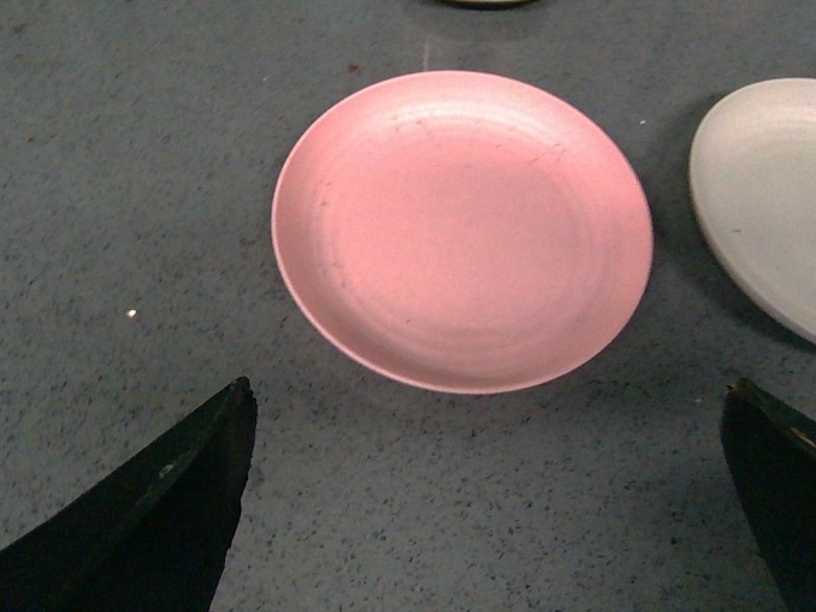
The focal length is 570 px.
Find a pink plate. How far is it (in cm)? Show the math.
Pixel: (463, 230)
Endpoints: (272, 233), (652, 233)
Size in pixels = 652 - 272 = 380 px
Physical size ≈ 21.9 cm
Depth = focal length * physical size / size in pixels = 570 * 21.9 / 380 = 32.9 cm
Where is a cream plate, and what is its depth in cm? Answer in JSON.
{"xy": [799, 210], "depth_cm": 37.3}
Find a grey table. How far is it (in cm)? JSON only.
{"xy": [109, 145], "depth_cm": 37.4}
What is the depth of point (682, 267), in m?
0.355
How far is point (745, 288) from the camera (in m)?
0.326
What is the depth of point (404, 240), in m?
0.350
